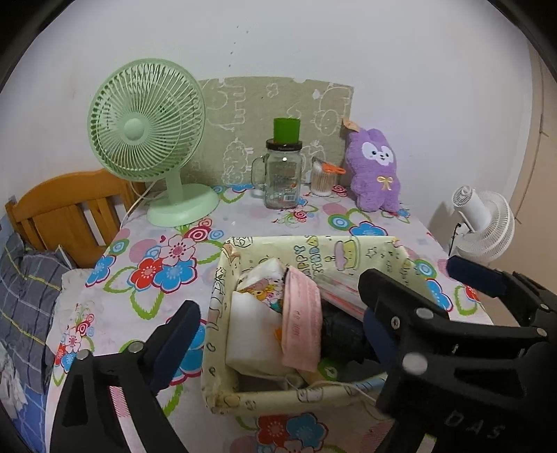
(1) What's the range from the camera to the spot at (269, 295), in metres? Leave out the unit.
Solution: 0.204
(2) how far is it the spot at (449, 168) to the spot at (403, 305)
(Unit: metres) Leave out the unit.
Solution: 0.804
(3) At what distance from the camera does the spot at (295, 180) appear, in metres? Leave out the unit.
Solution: 0.415
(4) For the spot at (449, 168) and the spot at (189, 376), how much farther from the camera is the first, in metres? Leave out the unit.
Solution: 0.379
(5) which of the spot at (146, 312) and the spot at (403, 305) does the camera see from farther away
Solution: spot at (146, 312)
